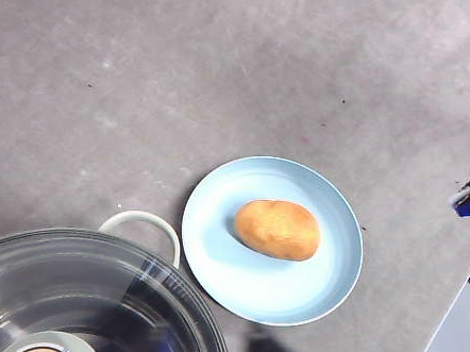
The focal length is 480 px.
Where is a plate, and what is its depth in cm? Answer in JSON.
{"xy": [267, 289], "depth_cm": 50.9}
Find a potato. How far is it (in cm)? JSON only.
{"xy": [279, 229], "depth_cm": 48.2}
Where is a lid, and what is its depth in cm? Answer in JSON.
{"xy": [23, 321], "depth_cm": 37.1}
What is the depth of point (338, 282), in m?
0.52
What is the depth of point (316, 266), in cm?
52.7
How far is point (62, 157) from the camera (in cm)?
54.3
